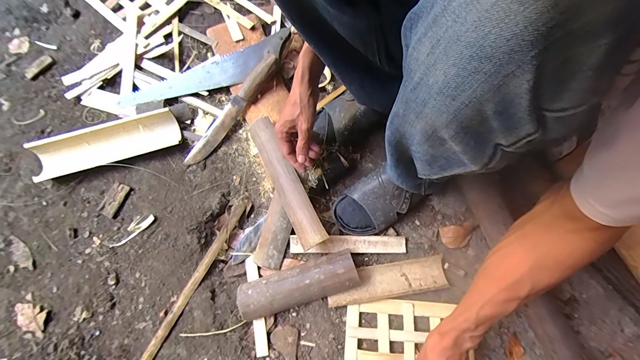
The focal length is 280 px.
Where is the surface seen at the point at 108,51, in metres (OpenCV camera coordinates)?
(-0.503, -0.306, 0.657)

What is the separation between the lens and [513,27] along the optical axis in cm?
12.7

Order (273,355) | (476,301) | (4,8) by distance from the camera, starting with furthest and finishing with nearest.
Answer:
1. (4,8)
2. (273,355)
3. (476,301)

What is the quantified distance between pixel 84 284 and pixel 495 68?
719 millimetres

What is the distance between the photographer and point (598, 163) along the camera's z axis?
0.716ft

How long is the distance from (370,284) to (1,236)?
0.729m

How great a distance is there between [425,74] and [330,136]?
423 millimetres

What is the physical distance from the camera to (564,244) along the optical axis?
0.945 ft

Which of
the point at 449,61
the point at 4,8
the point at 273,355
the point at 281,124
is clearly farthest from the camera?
the point at 4,8

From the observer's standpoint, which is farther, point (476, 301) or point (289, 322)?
point (289, 322)

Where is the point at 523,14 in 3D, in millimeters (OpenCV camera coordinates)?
(91, -74, 123)

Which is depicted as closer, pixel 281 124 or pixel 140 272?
pixel 281 124

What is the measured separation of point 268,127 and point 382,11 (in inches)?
12.80

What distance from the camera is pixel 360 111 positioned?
574 millimetres

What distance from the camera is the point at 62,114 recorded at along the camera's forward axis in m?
0.625

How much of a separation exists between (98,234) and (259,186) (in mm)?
339

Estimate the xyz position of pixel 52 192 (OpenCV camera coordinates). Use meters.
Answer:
(-0.555, 0.025, 0.573)

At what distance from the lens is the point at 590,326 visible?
51.5cm

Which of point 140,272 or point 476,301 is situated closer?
point 476,301

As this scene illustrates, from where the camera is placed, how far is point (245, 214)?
23.85 inches

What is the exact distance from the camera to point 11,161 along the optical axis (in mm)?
576

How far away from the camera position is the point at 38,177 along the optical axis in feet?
1.778

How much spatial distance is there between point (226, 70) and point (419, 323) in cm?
67.3
